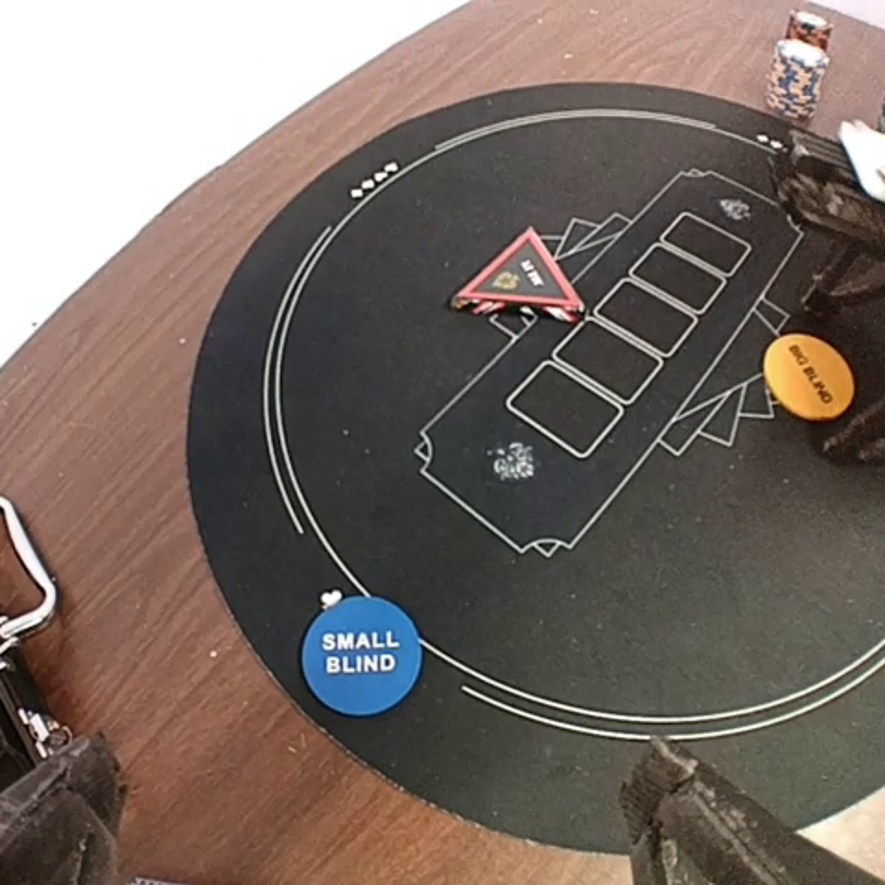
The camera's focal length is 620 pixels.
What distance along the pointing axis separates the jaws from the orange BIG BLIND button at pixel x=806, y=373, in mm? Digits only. 181
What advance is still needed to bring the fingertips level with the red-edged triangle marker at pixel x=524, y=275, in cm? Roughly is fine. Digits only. 25
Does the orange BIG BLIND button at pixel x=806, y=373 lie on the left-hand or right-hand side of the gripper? right
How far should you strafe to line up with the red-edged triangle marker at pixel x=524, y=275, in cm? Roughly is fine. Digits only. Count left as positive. -8
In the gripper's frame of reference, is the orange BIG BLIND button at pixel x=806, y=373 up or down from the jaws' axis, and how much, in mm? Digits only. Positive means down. -24
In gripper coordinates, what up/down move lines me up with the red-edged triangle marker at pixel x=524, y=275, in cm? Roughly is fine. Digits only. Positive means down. -5
